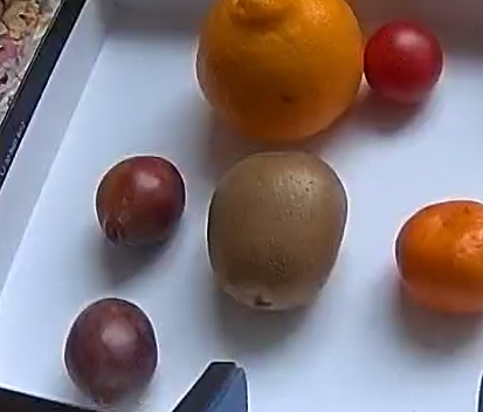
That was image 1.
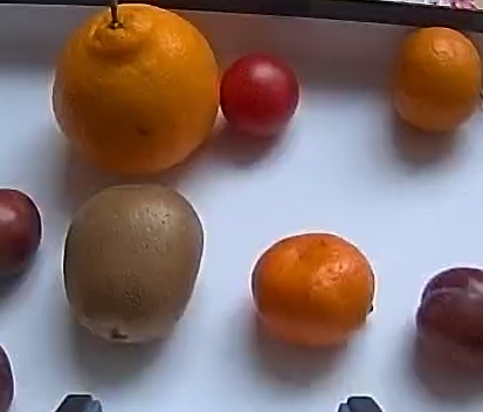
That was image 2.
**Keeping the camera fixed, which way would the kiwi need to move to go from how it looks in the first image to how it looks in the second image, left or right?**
Left

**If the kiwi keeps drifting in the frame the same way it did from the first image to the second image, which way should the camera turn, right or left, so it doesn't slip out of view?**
Left

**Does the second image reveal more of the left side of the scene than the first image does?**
No

